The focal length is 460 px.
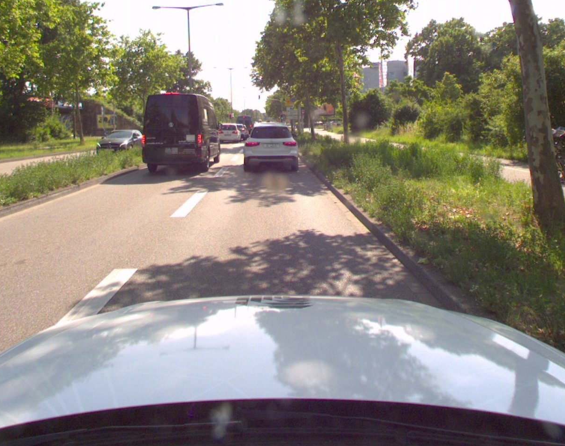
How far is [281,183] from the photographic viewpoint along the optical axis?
11.9m

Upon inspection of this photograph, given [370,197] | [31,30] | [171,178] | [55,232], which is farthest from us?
[31,30]

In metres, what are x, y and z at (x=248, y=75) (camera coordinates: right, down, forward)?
(-4.81, -20.19, 60.76)

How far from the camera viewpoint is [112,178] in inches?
518

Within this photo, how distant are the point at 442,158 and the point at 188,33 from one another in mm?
24841

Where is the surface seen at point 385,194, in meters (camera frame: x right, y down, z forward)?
(1.61, -0.46, 7.32)

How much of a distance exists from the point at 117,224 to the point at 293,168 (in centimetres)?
867

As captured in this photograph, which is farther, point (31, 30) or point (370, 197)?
point (31, 30)

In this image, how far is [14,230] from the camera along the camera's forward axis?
6.73m

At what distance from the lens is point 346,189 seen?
9.42 m

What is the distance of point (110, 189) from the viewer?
36.4ft

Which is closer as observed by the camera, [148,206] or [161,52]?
[148,206]

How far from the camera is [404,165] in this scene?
1302 cm

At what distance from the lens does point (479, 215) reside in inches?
252

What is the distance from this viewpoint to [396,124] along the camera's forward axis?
124 ft

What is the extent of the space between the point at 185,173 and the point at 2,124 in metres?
37.9

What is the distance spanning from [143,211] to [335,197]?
12.8 ft

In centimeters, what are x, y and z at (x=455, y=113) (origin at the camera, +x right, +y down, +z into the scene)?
(961, -605, 2513)

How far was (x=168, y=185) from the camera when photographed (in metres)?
11.6

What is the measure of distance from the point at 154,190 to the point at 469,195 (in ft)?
22.6

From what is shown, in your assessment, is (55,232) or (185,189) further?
(185,189)

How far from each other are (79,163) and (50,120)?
44687mm

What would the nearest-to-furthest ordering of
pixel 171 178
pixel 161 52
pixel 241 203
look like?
pixel 241 203, pixel 171 178, pixel 161 52
